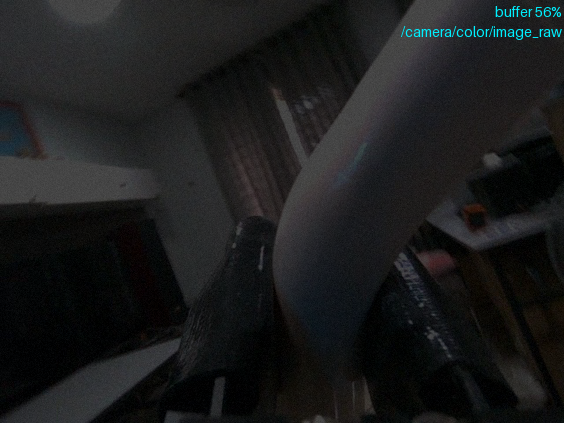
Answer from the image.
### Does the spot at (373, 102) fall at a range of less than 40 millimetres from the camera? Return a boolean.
False

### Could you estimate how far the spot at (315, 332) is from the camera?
The depth is 63 millimetres.

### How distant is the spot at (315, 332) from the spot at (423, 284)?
roughly 20 millimetres

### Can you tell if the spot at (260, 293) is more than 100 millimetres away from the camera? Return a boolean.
False

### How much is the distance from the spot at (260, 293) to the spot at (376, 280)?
It comes to 20 millimetres.

